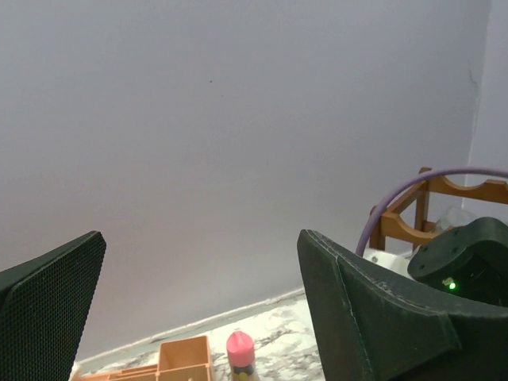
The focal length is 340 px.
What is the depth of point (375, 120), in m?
0.707
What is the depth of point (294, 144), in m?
0.669
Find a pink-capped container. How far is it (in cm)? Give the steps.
Position in the image: (240, 341)
Opposite edges: (228, 358), (254, 355)
Span in the image = sqrt((254 - 228)^2 + (358 - 355)^2) = 26 px
Physical span ≈ 3.8 cm
Depth = focal length * physical span / span in the image = 340 * 3.8 / 26 = 49.7 cm
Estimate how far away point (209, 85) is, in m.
0.583
